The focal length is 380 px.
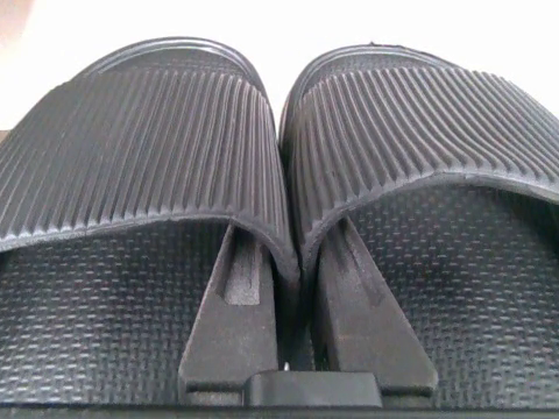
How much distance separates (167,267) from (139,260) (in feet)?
0.036

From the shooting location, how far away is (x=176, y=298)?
130mm

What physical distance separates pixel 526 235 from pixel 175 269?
13.3cm

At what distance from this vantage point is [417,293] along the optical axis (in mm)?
139

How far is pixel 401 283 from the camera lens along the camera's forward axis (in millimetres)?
141

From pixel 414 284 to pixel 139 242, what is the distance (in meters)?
0.102

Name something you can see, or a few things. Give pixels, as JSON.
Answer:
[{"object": "black slippers", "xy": [168, 151]}]

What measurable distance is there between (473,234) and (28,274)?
0.529 feet

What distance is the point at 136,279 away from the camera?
0.436 feet

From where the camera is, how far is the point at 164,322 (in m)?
0.126

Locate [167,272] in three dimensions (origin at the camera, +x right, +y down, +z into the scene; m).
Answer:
(-0.041, 0.023, 0.135)

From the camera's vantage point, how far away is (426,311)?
0.134m

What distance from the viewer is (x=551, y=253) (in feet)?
0.479

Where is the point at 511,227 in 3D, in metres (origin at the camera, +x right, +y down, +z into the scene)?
(0.090, 0.007, 0.151)

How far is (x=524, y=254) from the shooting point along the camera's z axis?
0.148 m
